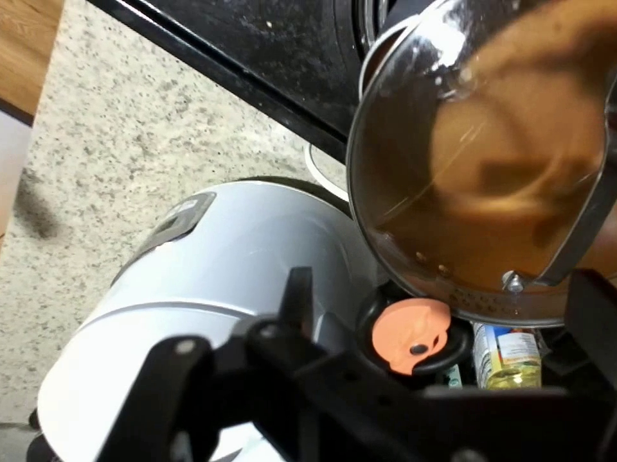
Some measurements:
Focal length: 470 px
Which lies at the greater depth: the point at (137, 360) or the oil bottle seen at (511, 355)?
The oil bottle seen at (511, 355).
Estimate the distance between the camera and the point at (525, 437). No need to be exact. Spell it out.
Eight centimetres.
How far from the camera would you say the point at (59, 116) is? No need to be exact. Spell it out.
Fifty centimetres.
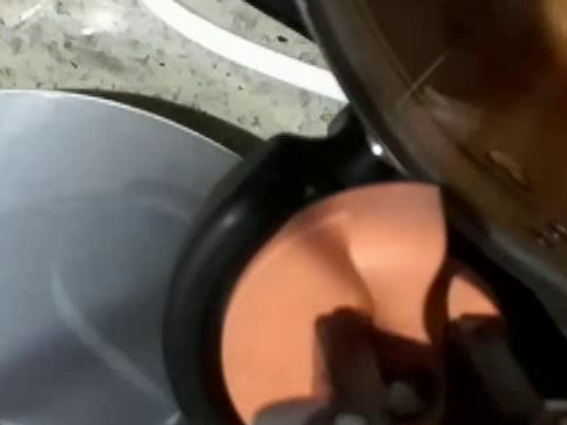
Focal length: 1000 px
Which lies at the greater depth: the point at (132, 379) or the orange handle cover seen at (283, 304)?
The point at (132, 379).
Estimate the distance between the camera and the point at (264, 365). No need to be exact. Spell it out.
Seventeen centimetres.
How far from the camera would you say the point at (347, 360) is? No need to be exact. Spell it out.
Fifteen centimetres.
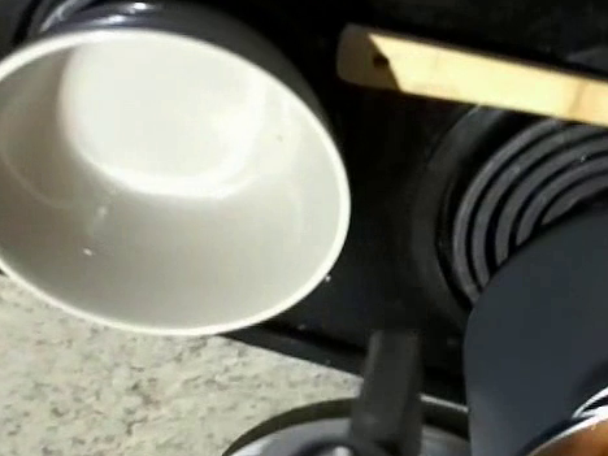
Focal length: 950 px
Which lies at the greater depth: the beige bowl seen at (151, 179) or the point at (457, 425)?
The point at (457, 425).
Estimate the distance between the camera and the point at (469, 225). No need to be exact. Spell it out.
Fifty-one centimetres.
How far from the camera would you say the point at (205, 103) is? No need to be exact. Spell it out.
Forty-seven centimetres.
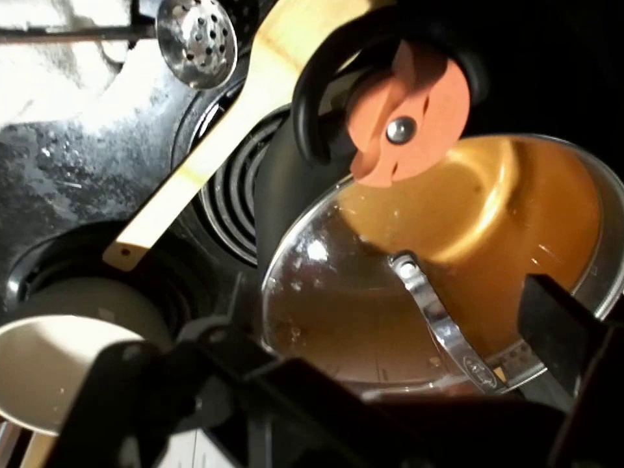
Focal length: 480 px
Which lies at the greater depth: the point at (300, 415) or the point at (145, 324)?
The point at (145, 324).
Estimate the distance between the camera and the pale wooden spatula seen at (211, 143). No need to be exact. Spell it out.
Thirty-four centimetres.
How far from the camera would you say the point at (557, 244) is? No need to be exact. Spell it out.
Thirty-three centimetres.
